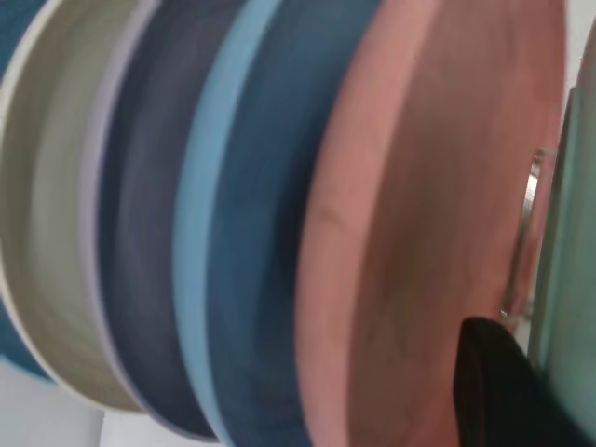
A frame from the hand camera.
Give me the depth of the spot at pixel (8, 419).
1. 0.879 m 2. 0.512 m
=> 2. 0.512 m
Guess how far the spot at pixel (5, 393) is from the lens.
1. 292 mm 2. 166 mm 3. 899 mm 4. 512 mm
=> 4. 512 mm
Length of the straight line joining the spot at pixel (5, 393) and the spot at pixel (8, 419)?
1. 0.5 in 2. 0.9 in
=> 2. 0.9 in
